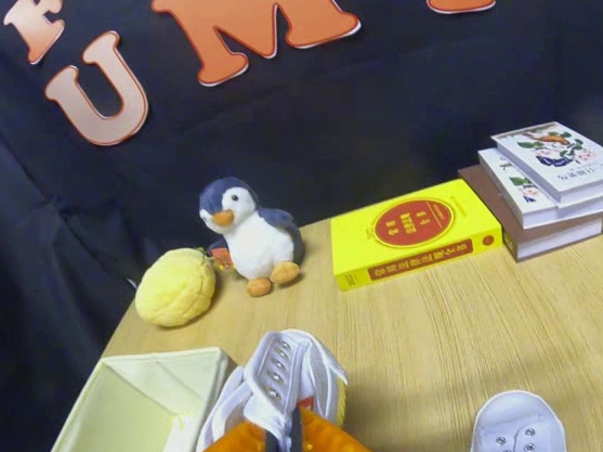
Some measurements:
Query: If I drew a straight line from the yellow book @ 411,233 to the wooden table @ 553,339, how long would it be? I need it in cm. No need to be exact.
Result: 28
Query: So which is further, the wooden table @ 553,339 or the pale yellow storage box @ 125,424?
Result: pale yellow storage box
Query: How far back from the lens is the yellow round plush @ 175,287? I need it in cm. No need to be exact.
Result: 60
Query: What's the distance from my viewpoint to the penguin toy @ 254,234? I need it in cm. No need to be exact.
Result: 59
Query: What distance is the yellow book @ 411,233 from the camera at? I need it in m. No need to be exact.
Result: 0.51
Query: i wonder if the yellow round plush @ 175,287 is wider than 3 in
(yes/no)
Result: yes
